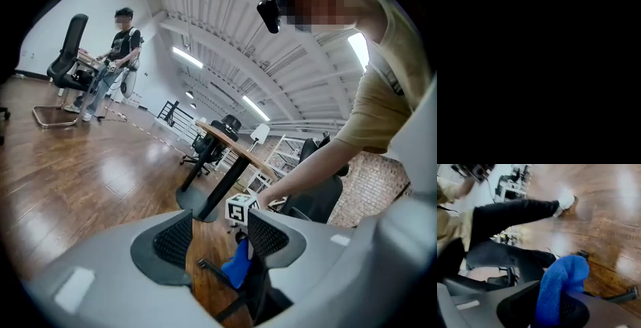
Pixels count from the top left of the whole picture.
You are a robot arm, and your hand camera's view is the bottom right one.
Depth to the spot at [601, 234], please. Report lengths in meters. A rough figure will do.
That's 0.38 meters.
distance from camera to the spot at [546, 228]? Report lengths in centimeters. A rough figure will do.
Estimated at 101 centimeters.
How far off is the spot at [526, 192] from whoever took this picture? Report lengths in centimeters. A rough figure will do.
218 centimeters or so.
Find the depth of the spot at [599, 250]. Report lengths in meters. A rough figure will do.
Maybe 0.39 meters.
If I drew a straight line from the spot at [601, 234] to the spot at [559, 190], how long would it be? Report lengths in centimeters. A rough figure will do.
About 73 centimeters, straight-line.
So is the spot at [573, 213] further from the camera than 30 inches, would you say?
No
